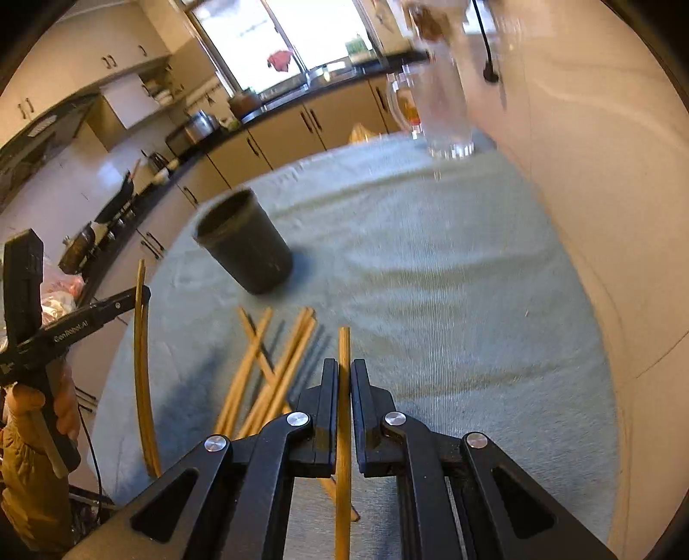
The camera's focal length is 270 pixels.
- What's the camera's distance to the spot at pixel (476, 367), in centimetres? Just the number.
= 16.6
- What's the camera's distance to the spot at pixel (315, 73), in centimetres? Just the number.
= 112.9
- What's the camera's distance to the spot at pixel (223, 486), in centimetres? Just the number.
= 5.2
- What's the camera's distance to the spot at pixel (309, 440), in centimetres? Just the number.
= 7.2
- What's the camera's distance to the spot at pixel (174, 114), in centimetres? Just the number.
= 149.5
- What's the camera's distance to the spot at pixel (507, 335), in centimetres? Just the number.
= 16.8
